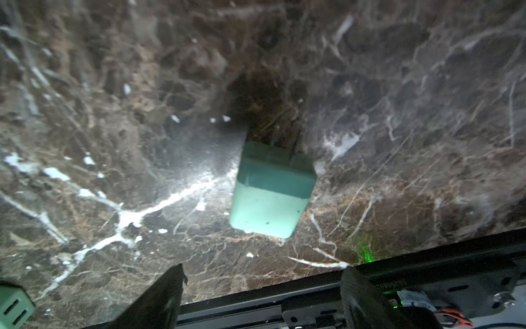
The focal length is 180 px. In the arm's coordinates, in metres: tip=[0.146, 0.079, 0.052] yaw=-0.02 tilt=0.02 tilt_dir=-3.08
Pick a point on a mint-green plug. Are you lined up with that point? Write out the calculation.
Mint-green plug: pixel (271, 193)
Going straight down, the gripper lands at: (263, 211)
Error right in the image ≈ 0.004 m
Error up in the image ≈ 0.033 m
Image right, in the arm's axes = (cos(yaw), sin(yaw)) = (cos(-0.02), sin(-0.02)) = (1.000, -0.020)
Image up, in the arm's axes = (-sin(yaw), cos(yaw)) = (0.020, 1.000)
Move = error right · image right + error up · image up = 0.004 · (1.000, -0.020) + 0.033 · (0.020, 1.000) = (0.005, 0.033) m
Goal = tip + move = (0.146, 0.079) + (0.005, 0.033) = (0.151, 0.112) m
Length of the move = √(0.005² + 0.033²) = 0.033 m
Lined up (within 0.02 m)? 0.033 ≥ 0.02, so no
